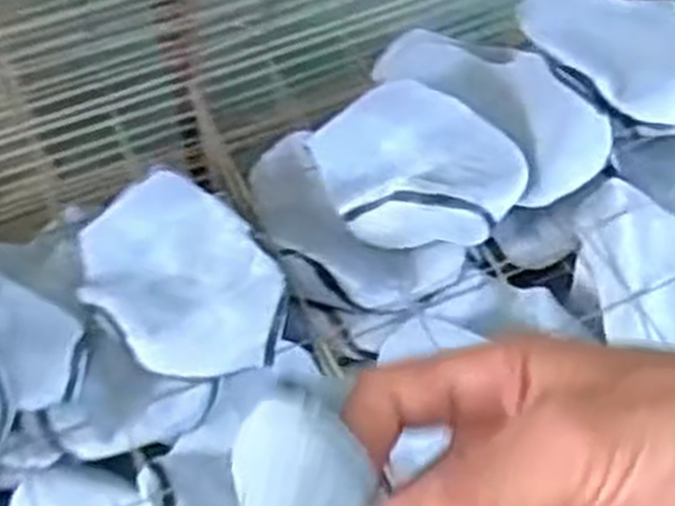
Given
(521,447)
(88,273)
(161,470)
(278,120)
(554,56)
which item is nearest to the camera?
(521,447)

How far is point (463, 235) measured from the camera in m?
1.031

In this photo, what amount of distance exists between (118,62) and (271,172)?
0.226m

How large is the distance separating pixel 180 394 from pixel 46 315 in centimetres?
17.2

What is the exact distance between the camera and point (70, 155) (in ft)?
4.190

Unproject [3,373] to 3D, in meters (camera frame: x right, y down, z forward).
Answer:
(-0.317, 0.115, 0.947)

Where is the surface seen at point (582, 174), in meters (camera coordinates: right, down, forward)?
(0.258, -0.083, 1.059)

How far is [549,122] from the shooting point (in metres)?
1.125

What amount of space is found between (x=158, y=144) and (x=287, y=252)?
308mm

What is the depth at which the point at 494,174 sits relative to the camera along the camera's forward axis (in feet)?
3.498

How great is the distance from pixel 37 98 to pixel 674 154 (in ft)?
2.469

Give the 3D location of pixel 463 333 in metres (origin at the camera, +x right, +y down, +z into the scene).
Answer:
(0.131, 0.084, 1.047)

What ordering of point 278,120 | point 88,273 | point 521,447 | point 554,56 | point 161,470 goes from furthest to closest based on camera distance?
point 278,120
point 554,56
point 88,273
point 161,470
point 521,447

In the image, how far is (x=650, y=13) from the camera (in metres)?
1.213

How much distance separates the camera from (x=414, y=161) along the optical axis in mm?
1113

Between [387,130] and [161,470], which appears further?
[387,130]

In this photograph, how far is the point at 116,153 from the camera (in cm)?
129.2

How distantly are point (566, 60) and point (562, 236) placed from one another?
0.224 meters

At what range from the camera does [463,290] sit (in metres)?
1.066

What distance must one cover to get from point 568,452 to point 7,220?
3.816 ft

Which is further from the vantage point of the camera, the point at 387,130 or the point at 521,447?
the point at 387,130

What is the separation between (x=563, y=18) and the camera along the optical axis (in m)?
1.246
